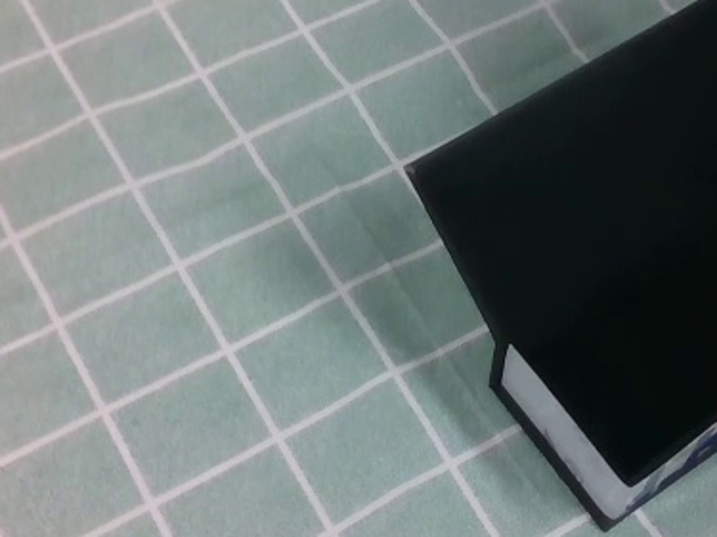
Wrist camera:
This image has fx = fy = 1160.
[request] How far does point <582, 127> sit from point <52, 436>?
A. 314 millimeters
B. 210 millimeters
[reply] B. 210 millimeters
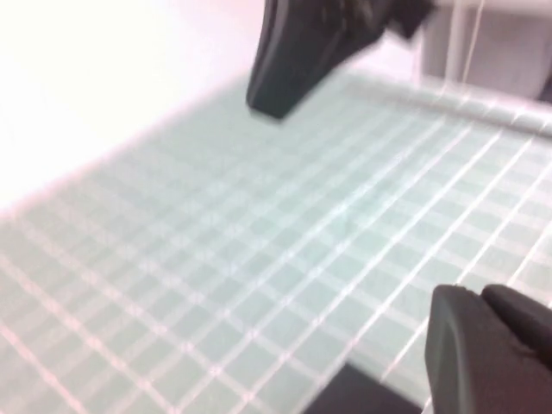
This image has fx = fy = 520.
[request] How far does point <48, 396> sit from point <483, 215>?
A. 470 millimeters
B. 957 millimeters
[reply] A. 470 millimeters
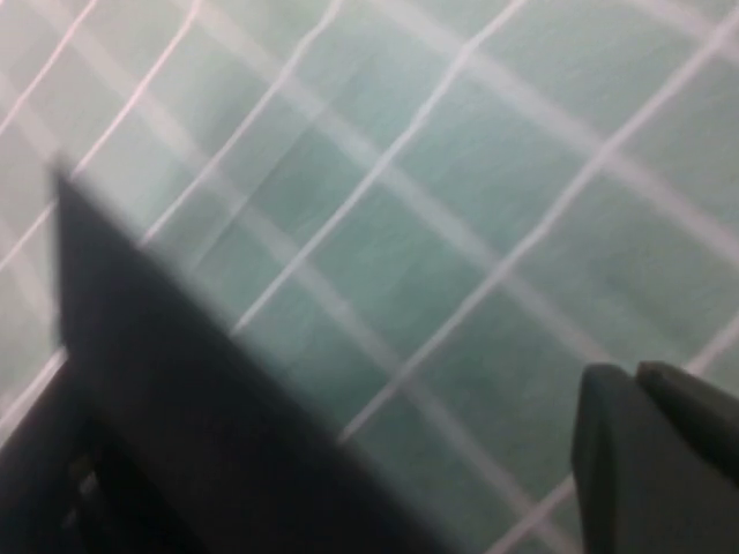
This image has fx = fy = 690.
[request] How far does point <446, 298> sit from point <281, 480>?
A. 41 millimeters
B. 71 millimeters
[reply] B. 71 millimeters
